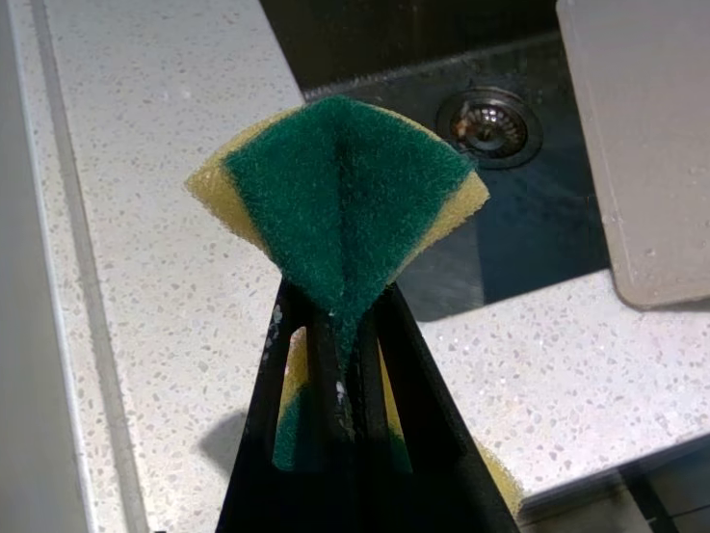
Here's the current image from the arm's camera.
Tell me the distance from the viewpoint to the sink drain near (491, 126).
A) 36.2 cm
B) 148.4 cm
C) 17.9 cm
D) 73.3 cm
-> D
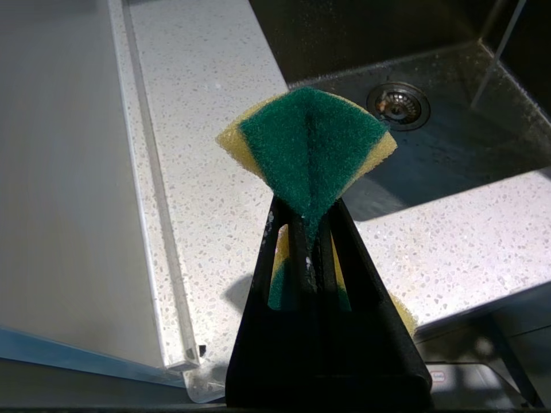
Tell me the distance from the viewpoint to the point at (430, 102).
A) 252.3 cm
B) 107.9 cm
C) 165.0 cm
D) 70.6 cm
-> D
